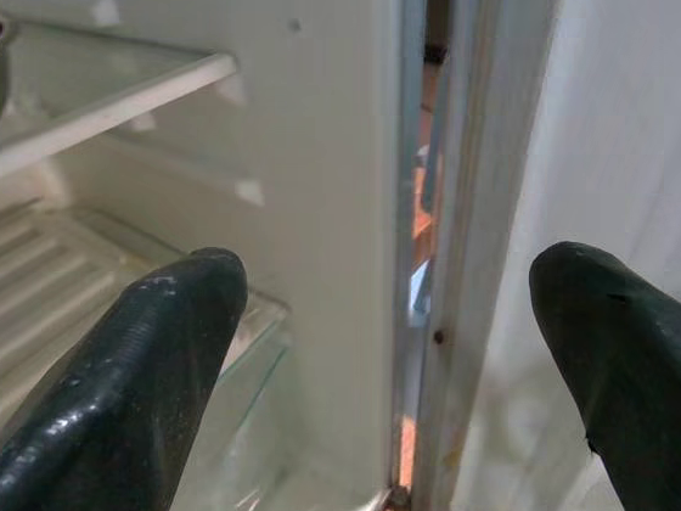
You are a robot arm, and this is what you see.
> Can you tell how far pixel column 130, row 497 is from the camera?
6.2 cm.
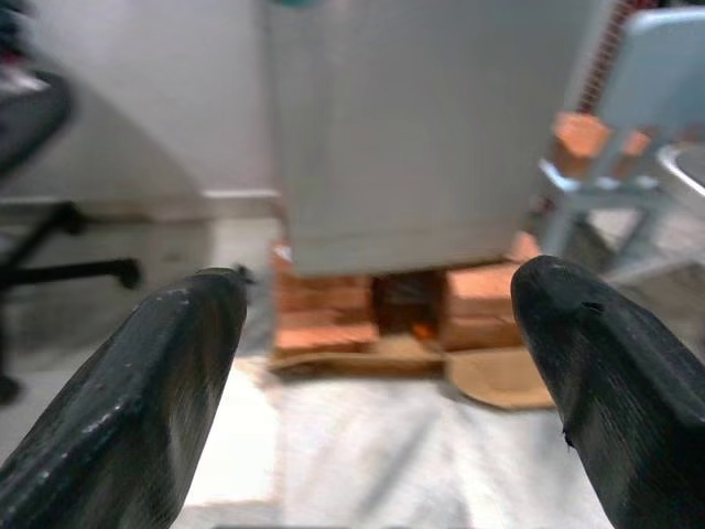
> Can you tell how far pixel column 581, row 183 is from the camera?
95.0 cm.
